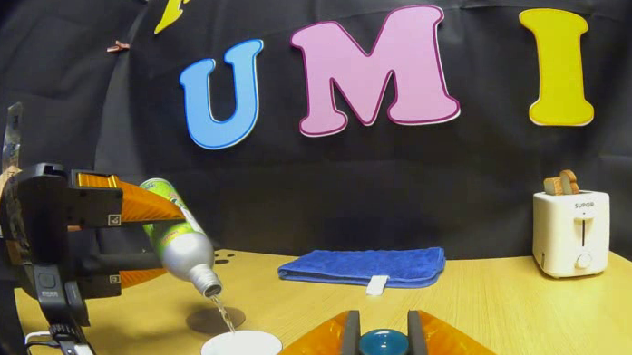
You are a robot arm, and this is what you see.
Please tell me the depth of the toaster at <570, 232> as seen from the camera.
12.2 inches
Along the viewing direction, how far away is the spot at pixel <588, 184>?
15.8 inches
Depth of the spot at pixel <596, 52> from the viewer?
13.0 inches
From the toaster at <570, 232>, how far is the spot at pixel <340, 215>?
20.4 inches
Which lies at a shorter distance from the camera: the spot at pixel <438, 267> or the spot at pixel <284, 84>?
the spot at pixel <438, 267>
